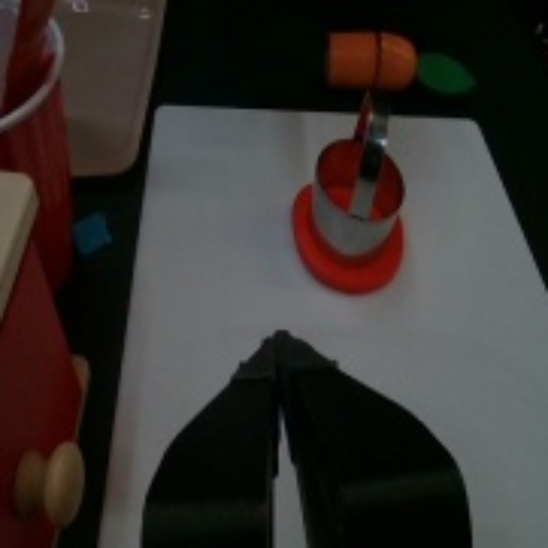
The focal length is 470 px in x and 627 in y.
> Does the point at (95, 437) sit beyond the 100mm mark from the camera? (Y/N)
Y
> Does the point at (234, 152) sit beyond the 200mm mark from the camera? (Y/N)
Y
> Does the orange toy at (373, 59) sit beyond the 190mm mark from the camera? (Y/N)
Y
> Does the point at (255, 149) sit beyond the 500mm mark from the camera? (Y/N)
N
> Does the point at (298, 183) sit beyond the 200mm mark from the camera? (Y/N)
Y
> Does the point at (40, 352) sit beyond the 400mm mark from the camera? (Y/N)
N
